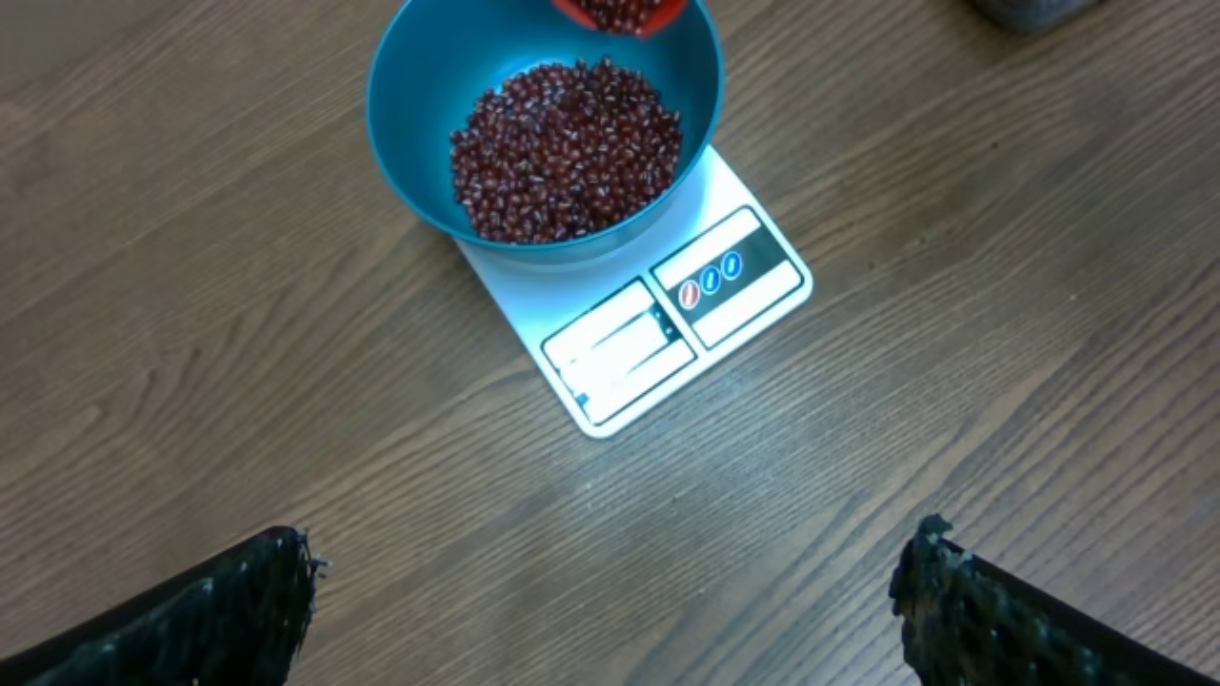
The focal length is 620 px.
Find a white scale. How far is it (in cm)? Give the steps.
Pixel: (633, 317)
Edge pixels: (524, 346), (751, 194)
Span in the image = sqrt((751 - 524)**2 + (346 - 194)**2) = 273 px
True span ~ 15.4 cm
Depth = focal length * true span / span in the image = 620 * 15.4 / 273 = 35.0 cm
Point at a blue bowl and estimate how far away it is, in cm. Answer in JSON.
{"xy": [460, 44], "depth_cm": 33.4}
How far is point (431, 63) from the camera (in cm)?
32.5
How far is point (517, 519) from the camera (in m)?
0.340
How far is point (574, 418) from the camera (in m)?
0.351
